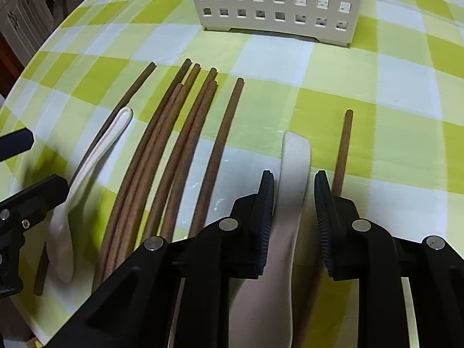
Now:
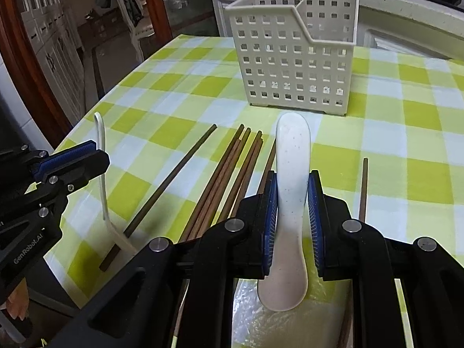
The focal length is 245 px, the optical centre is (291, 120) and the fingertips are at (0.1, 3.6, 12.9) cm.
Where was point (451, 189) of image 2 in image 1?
out of view
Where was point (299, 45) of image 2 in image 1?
out of view
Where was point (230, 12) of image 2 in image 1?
out of view
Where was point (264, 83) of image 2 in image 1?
out of view
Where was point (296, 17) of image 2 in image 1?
out of view
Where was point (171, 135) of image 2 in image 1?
[96, 84]
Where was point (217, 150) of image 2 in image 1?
[148, 103]
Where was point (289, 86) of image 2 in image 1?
out of view
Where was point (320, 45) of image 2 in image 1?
out of view
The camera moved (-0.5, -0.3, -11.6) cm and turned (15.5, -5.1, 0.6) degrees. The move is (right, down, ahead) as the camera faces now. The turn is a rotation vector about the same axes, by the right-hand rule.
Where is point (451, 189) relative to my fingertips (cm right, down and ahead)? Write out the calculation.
In image 1: out of view, so can't triangulate
Depth: about 22.3 cm
Right of the camera: about 18.0 cm
Down from the camera: about 7.7 cm
Offset = (right, down, depth) - fingertips = (18.0, 7.7, 22.3) - (0.1, 3.6, 12.9) = (17.9, 4.1, 9.4) cm
Between the fingers? no
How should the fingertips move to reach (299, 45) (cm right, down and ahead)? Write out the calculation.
In image 1: out of view, so can't triangulate
Depth: about 27.1 cm
Right of the camera: about 0.9 cm
Down from the camera: about -8.5 cm
Offset = (right, down, depth) - fingertips = (0.9, -8.5, 27.1) - (0.1, 3.6, 12.9) = (0.8, -12.1, 14.2) cm
Between the fingers? no
